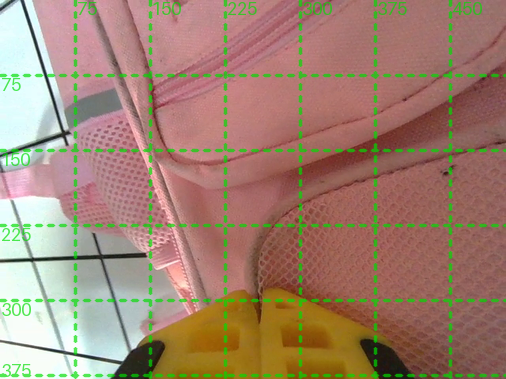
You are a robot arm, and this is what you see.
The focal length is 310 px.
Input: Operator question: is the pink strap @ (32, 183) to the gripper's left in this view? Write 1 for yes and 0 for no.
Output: 1
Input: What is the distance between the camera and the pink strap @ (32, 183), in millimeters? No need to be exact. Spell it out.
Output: Two hundred sixty-three millimetres
